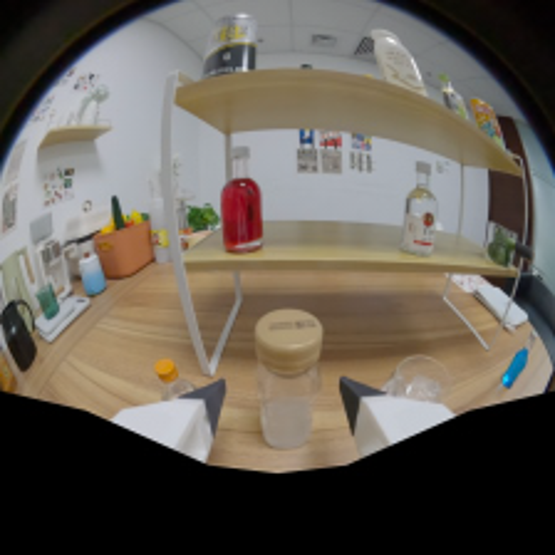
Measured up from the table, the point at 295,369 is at 131 millimeters.
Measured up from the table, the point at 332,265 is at 155 millimeters.
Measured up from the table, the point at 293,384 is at 118 millimeters.
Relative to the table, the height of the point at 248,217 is 193 millimeters.
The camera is 222 millimeters above the table.
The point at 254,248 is 164 millimeters above the table.
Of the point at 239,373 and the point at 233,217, the point at 233,217 is higher.
